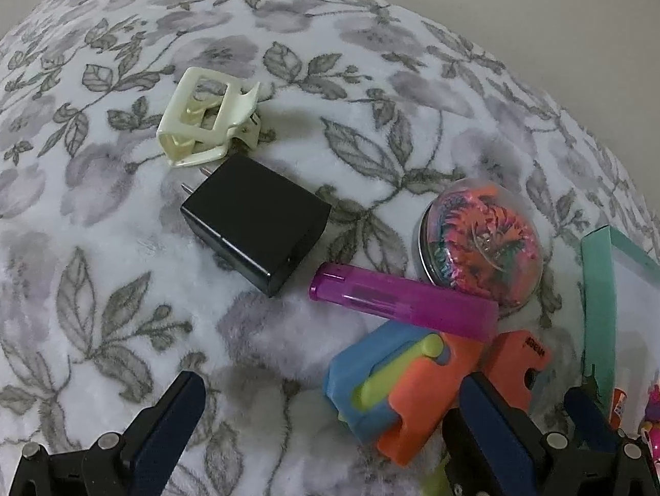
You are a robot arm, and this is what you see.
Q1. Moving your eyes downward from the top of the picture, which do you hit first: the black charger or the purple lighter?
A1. the black charger

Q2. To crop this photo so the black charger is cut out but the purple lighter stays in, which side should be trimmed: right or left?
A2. left

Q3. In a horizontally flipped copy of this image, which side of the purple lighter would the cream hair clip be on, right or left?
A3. right

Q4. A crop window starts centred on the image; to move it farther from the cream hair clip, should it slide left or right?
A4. right

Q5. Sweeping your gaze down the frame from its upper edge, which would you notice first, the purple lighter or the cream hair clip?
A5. the cream hair clip

